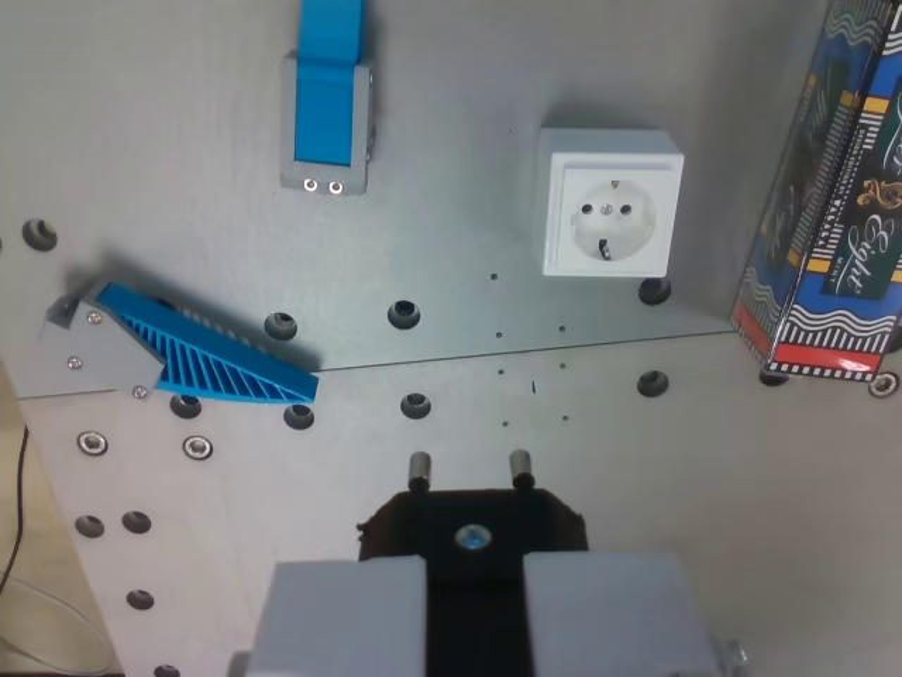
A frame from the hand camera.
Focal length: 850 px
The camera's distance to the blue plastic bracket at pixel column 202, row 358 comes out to 453 mm.
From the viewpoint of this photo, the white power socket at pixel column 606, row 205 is 417 mm away.
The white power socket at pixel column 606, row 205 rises 53 mm from the table.
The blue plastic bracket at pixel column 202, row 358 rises 35 mm from the table.
